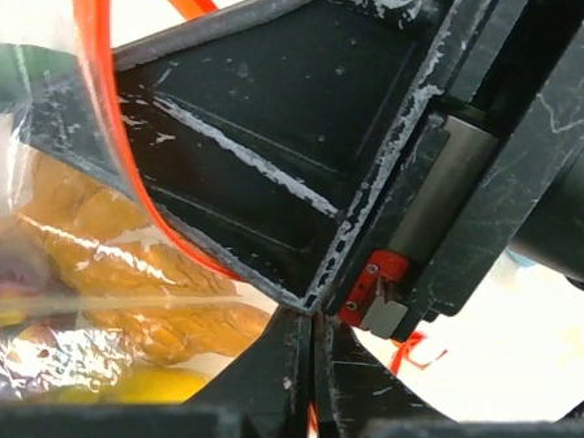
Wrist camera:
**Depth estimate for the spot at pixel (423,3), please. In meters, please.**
0.096

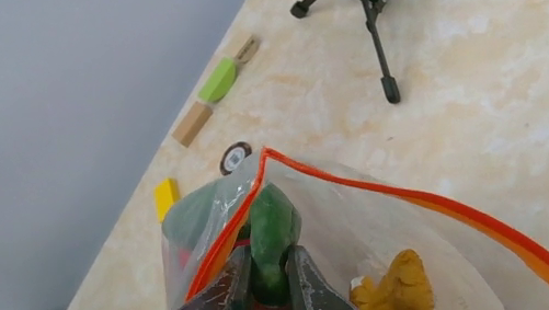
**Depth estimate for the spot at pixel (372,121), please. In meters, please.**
0.393

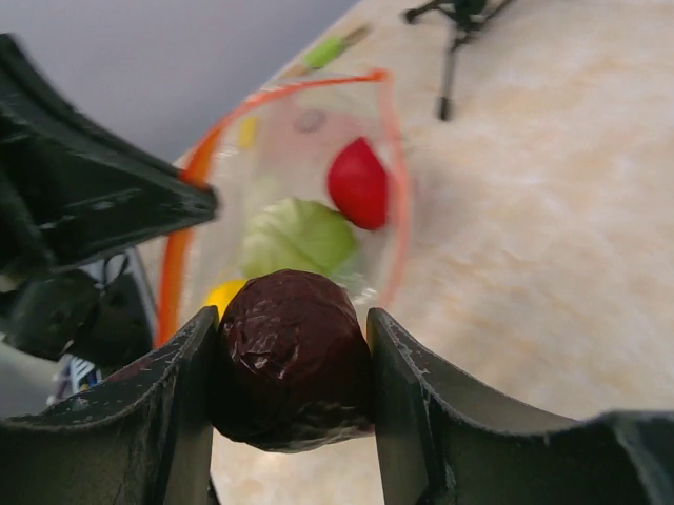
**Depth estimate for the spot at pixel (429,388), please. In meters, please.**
0.083

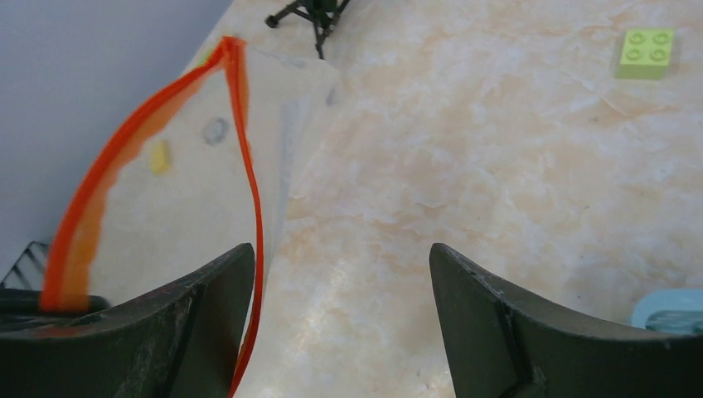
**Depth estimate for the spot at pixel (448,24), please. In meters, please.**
0.401

